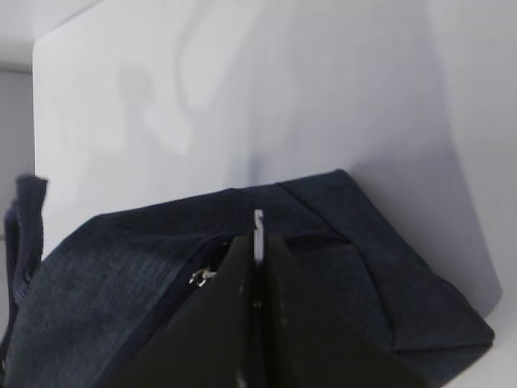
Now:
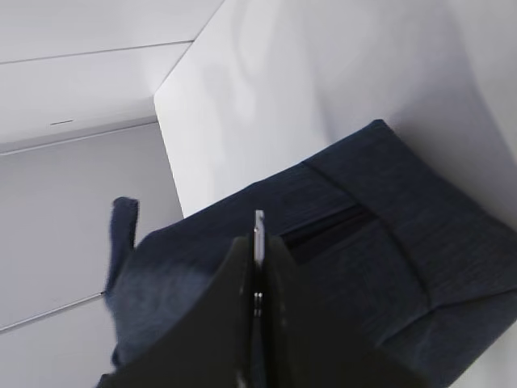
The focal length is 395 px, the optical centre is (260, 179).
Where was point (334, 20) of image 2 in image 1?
[274, 19]
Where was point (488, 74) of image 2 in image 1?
[392, 97]
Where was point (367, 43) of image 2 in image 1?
[299, 47]
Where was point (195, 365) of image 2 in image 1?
on the gripper
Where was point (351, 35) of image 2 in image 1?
[287, 37]
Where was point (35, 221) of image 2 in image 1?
out of view
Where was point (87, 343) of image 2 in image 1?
out of view
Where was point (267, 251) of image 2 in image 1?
on the gripper
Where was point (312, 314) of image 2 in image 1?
on the gripper
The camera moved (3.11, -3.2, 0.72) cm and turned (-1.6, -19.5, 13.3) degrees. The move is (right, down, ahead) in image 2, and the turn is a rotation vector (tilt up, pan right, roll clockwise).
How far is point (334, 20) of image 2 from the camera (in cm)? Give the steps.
Match in image 1: (274, 19)
Lens distortion: small
Without the rotation = (274, 19) rotated by (1.6, 19.5, -13.3) degrees = (373, -19)
Shift in x = 373 - 334 = 39 px
Pixels from centre = 373 - 260 = 113 px
Depth = (focal length · move right - pixels from centre · move ahead) / shift = (395 · 3.11 - 113 · 0.72) / 39 = (1228.45 - 81.36) / 39 = 1147.09 / 39 = 29.4 cm
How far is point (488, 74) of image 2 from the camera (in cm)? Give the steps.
Match in image 1: (392, 97)
Lens distortion: small
Without the rotation = (392, 97) rotated by (1.6, 19.5, -13.3) degrees = (538, 17)
Shift in y = 17 - 74 = -57 px
Pixels from centre = 17 - 179 = -162 px
Depth = (focal length · move down - pixels from centre · move ahead) / shift = (395 · (-3.2) - (-162) · 0.72) / (-57) = (-1264 - (-116.64)) / (-57) = -1147.36 / (-57) = 20.1 cm
